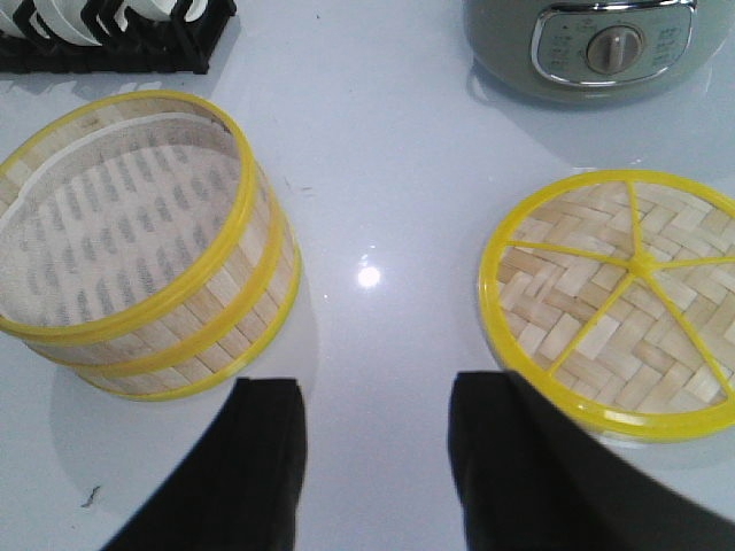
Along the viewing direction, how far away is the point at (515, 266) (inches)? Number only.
17.2
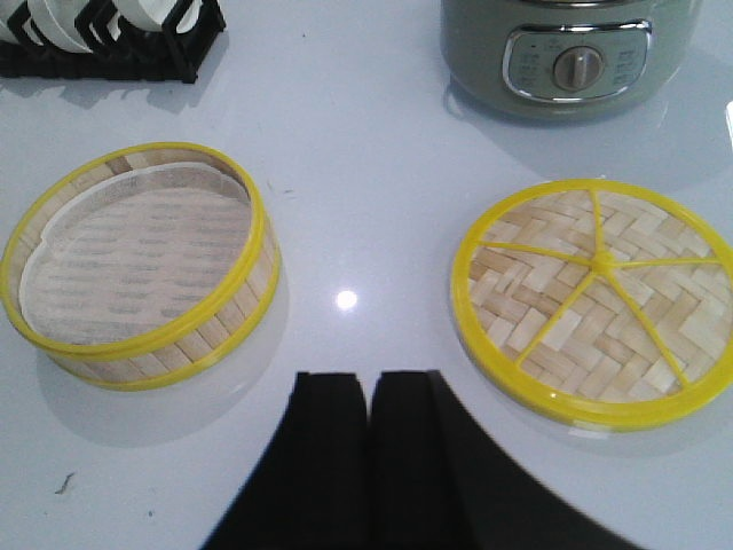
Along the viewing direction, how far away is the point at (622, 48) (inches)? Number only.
18.7
